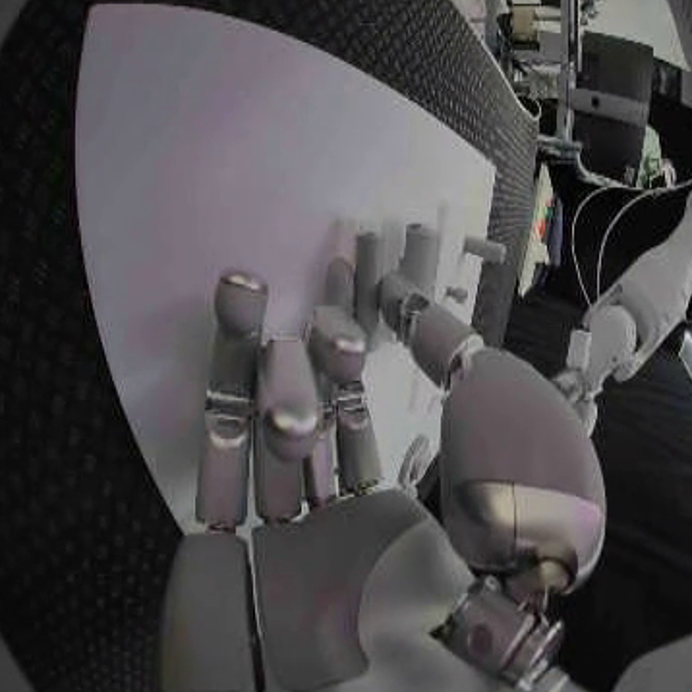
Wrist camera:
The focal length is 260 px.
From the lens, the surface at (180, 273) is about 0.086 meters away.
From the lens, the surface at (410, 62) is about 0.129 meters away.
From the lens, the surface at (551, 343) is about 1.404 meters away.
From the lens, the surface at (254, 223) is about 0.101 meters away.
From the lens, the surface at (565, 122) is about 0.658 meters away.
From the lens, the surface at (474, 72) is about 0.185 meters away.
